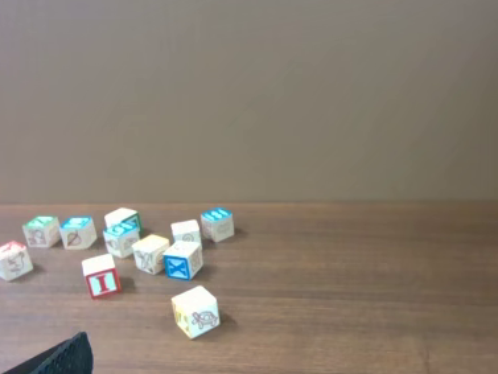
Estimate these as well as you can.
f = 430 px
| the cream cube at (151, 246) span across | 3.6 centimetres. |
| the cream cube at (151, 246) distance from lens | 47.2 centimetres. |
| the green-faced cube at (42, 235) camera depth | 53.3 centimetres. |
